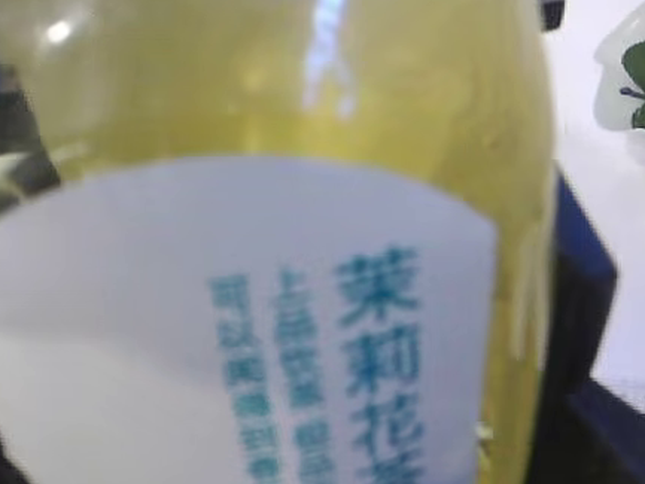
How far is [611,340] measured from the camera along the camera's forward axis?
40.1 cm

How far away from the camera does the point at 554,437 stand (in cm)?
9.9

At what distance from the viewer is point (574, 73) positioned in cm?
57.0

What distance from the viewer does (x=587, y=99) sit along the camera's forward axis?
54.2cm

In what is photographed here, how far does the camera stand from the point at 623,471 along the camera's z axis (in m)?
0.083

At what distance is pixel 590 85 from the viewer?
1.812 ft

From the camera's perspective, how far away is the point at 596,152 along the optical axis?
19.72 inches

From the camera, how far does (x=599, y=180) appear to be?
1.580 ft
